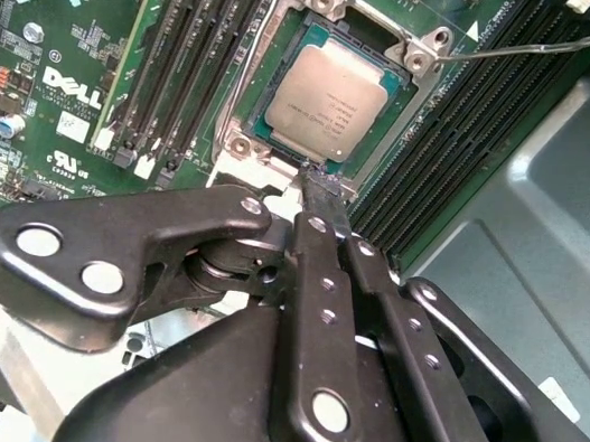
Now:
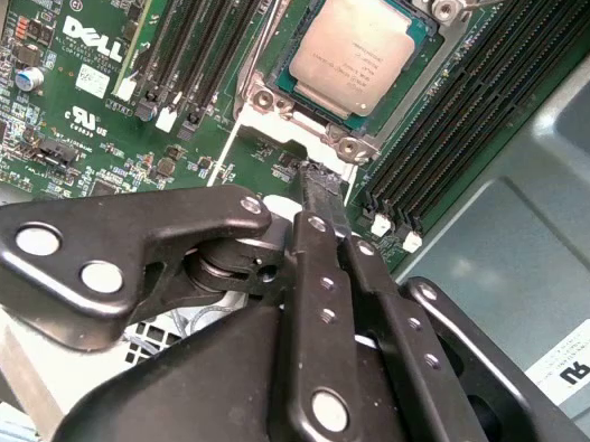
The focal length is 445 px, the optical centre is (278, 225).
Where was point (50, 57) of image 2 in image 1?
[31, 105]
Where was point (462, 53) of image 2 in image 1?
[436, 100]
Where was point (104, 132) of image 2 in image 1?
[86, 175]
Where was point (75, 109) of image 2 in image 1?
[57, 153]
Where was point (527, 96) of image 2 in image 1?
[502, 141]
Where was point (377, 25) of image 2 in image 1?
[351, 76]
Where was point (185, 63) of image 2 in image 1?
[163, 110]
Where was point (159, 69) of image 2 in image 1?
[138, 117]
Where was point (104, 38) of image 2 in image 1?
[83, 87]
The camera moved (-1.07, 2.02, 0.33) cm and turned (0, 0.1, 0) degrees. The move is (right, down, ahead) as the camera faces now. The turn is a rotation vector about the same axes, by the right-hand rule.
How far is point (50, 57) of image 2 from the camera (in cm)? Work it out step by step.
In image 1: (31, 105)
Lens distortion: small
With the camera's turn undone = (31, 105) rotated by (0, -0.1, 0) degrees = (30, 105)
Parallax in y = 105 − 57 = 48 px
Pixels from centre = 105 − 225 = -120 px
Depth = (focal length × move down − pixels from centre × move ahead) / parallax = (445 × 2.02 − (-120) × 0.33) / 48 = (898.9 − (-39.6)) / 48 = 938.5 / 48 = 19.6 cm
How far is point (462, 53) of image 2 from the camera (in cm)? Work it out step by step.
In image 1: (436, 100)
Lens distortion: small
With the camera's turn undone = (436, 100) rotated by (0, -0.1, 0) degrees = (435, 100)
Parallax in y = 100 − 53 = 47 px
Pixels from centre = 100 − 225 = -125 px
Depth = (focal length × move down − pixels from centre × move ahead) / parallax = (445 × 2.02 − (-125) × 0.33) / 47 = (898.9 − (-41.25)) / 47 = 940.15 / 47 = 20.0 cm
